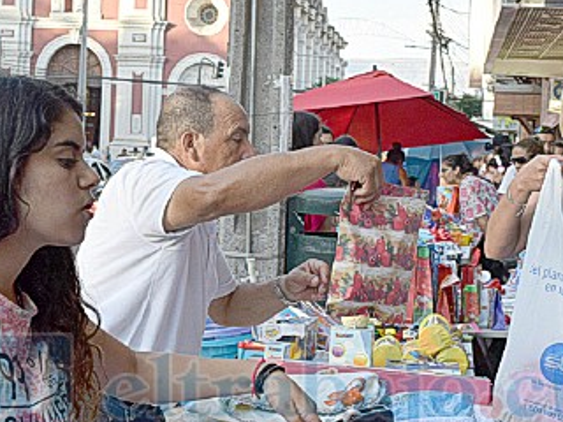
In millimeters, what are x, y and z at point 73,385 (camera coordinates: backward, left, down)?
(-2178, 377, 317)

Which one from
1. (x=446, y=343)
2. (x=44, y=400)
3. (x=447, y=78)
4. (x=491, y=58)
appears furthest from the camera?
(x=447, y=78)

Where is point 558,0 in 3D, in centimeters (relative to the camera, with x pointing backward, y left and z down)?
(-1604, -365, -277)

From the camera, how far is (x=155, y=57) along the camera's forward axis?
6865 centimetres

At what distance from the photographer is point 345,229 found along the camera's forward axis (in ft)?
11.0

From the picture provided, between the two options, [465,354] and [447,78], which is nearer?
[465,354]

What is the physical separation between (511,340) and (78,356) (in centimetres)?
169

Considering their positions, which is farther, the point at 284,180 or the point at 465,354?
the point at 465,354

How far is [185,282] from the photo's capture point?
3.27 metres

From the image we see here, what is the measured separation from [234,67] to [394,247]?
3.90 m

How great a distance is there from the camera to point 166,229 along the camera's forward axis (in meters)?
3.09

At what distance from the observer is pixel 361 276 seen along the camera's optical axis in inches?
133

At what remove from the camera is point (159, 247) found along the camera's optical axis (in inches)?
126

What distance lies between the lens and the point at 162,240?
316 centimetres

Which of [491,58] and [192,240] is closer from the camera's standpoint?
[192,240]

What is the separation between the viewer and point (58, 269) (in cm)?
221

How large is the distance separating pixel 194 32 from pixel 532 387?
66.4 meters

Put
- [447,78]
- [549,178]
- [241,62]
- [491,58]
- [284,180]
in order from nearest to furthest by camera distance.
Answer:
[284,180] → [549,178] → [241,62] → [491,58] → [447,78]

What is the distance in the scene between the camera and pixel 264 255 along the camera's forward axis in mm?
7031

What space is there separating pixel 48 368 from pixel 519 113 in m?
43.4

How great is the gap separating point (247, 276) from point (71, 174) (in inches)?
196

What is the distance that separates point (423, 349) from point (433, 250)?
1.69m

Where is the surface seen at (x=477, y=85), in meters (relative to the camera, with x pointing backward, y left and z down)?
(-48.23, -7.80, -4.99)
